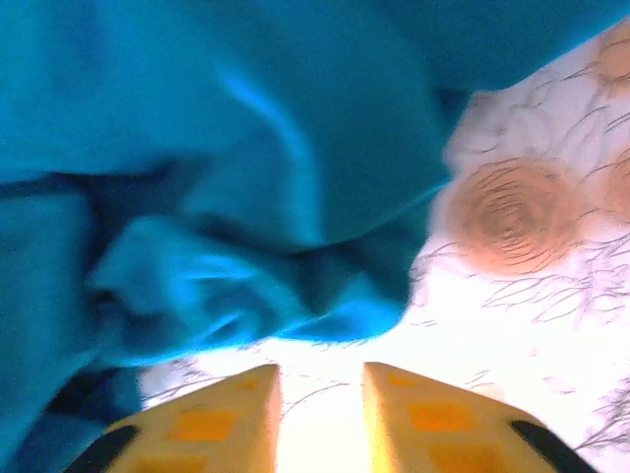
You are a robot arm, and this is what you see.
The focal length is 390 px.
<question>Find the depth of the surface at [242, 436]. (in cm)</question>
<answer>6.1 centimetres</answer>
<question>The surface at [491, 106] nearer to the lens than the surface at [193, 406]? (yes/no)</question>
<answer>no</answer>
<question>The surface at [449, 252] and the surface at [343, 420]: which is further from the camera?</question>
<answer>the surface at [343, 420]</answer>
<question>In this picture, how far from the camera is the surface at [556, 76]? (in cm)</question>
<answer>11.3 centimetres</answer>
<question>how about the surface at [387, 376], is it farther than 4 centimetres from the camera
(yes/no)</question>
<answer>yes</answer>
